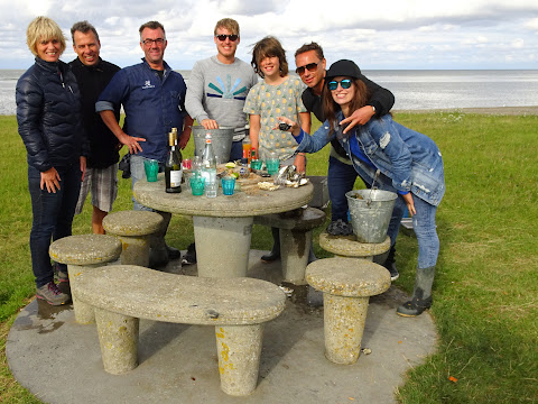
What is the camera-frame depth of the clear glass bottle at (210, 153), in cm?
419.9
